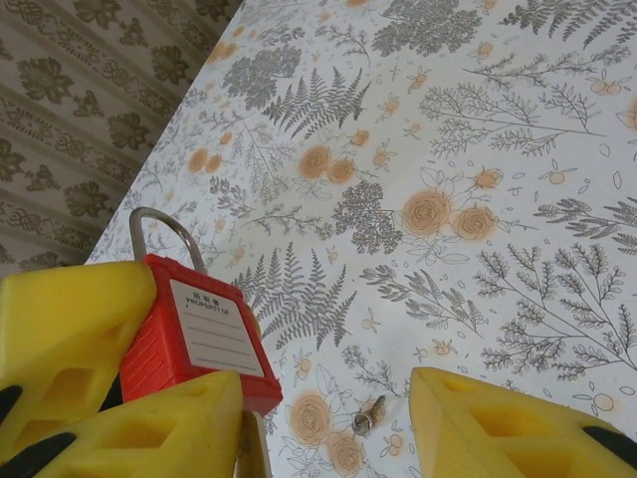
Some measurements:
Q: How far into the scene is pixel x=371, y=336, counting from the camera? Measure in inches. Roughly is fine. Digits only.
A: 12
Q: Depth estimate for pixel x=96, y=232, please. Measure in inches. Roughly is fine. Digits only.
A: 28
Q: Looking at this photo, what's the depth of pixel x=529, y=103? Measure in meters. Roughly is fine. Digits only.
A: 0.31
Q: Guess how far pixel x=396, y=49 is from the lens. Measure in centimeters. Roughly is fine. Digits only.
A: 41
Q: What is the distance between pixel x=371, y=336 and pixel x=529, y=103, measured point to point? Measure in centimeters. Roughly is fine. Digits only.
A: 23
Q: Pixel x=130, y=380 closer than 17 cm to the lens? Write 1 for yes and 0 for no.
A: 1
